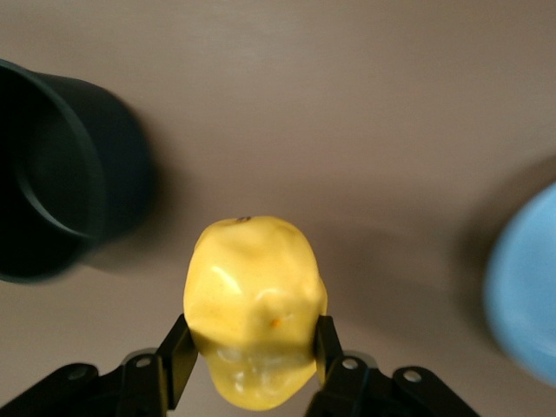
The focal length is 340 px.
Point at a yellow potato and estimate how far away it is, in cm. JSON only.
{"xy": [255, 293], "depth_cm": 13.6}
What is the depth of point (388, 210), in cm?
28.7
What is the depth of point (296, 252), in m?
0.15
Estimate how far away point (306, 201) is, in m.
0.30
